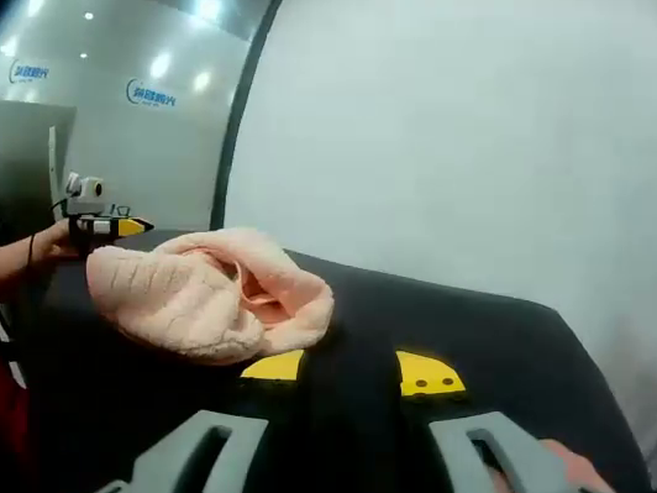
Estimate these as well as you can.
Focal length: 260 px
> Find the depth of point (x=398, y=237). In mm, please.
639 mm
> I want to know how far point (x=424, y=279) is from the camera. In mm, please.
598 mm
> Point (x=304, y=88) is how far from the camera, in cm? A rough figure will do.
84 cm
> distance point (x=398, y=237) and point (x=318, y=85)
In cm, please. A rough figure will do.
62 cm
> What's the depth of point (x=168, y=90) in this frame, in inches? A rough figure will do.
32 in
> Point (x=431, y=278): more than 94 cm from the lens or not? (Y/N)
N
